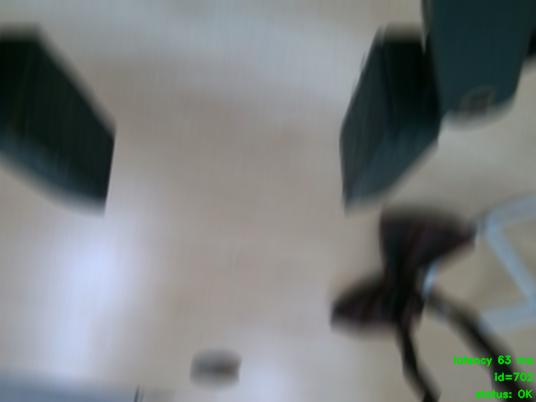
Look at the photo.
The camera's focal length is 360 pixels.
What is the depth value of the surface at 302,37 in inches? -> 6.3 inches.
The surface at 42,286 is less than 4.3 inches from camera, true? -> Nope.
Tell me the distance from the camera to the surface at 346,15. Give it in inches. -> 6.2 inches.
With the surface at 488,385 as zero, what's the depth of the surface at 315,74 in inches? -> -9.1 inches.
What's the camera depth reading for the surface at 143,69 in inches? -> 6.5 inches.
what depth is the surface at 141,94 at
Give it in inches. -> 6.8 inches.
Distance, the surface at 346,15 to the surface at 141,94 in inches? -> 3.9 inches.
